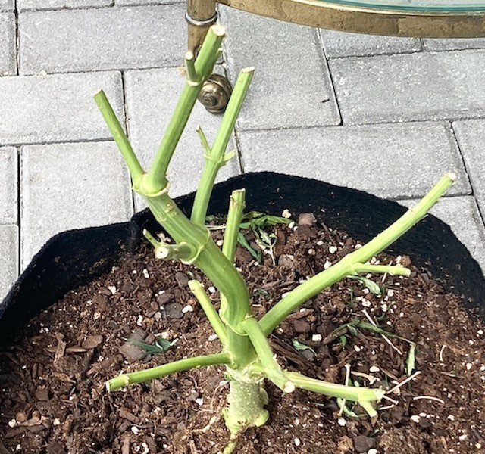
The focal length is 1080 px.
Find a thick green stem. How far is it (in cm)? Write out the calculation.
Pixel: (353, 258)
Edge pixels: (261, 326), (453, 181)
Size in pixels = sqrt((453 - 261)^2 + (326 - 181)^2) = 241 px
Real size: about 15.5 cm
Distance = focal length * real size / size in pixels = 1080 * 15.5 / 241 = 69.5 cm
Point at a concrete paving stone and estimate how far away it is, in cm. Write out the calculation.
Pixel: (361, 156)
Edge pixels: (241, 149), (461, 163)
Size in pixels = sqrt((461 - 241)^2 + (163 - 149)^2) = 220 px
Real size: about 24.2 cm
Distance = focal length * real size / size in pixels = 1080 * 24.2 / 220 = 118.8 cm
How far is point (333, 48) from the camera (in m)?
1.30
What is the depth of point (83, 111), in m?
1.22
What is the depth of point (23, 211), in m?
1.13
